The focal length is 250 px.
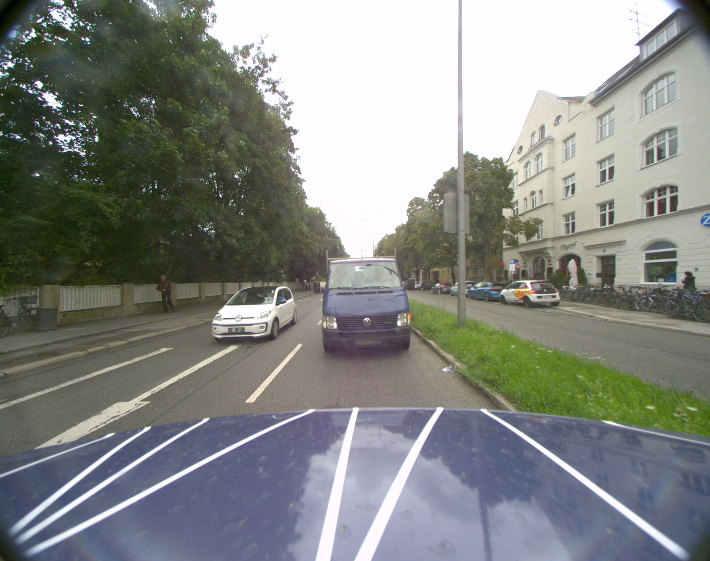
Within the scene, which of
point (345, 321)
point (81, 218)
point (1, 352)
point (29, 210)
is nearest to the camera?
point (345, 321)

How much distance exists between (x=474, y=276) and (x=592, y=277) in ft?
74.3

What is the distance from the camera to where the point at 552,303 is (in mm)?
13601

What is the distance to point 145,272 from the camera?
1229cm

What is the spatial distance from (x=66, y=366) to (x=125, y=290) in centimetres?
706

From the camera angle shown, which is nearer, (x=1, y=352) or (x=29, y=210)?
(x=1, y=352)

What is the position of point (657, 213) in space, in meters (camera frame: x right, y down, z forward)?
(20.25, -4.68, 16.76)

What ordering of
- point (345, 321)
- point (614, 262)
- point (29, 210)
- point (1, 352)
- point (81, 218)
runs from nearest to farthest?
1. point (345, 321)
2. point (1, 352)
3. point (29, 210)
4. point (81, 218)
5. point (614, 262)

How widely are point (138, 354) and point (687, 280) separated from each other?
78.8 feet

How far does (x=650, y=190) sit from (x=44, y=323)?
31.5 meters

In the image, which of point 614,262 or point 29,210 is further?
point 614,262

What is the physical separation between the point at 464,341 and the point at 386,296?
1.87 m

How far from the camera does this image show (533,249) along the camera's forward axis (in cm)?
2700

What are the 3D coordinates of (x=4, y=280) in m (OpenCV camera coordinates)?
(-10.40, -0.09, 7.37)

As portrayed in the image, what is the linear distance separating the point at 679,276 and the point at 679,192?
506 cm

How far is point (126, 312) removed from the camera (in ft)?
36.8

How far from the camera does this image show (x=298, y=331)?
866 centimetres

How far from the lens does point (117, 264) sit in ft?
35.2

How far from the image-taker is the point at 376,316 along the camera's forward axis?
488 cm

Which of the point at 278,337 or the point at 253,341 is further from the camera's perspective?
the point at 278,337

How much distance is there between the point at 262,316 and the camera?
6.64 m

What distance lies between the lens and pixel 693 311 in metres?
8.64

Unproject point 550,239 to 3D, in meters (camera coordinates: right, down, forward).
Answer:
(19.30, -4.39, 24.79)
